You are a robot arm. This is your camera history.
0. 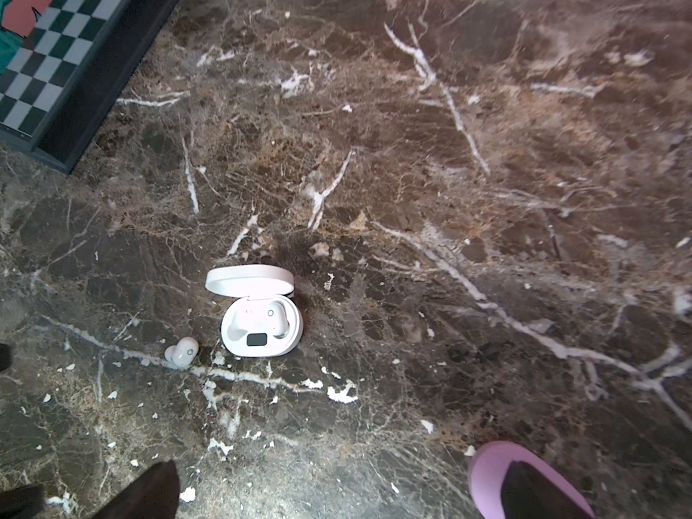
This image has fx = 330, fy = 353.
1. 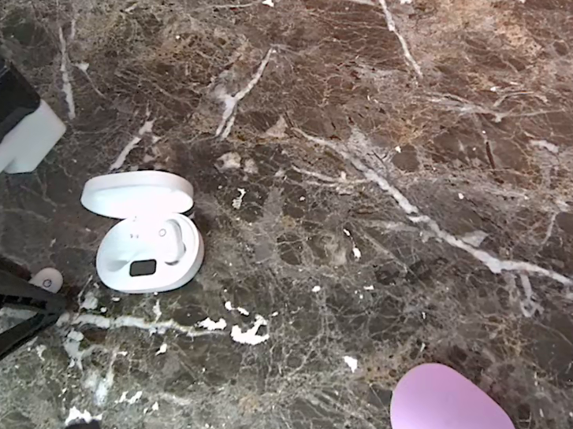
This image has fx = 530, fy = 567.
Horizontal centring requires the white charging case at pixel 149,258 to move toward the right.
